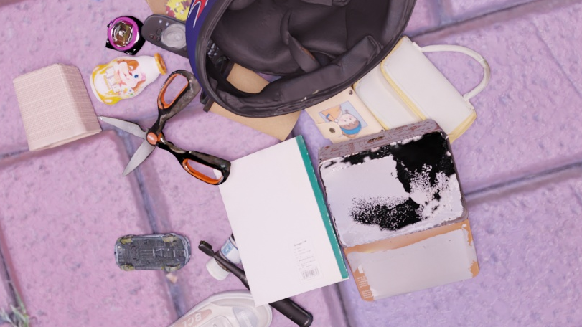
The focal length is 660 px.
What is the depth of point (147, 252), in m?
0.989
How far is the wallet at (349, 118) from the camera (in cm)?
93.7
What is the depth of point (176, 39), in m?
0.962
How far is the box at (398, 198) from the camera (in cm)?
91.1
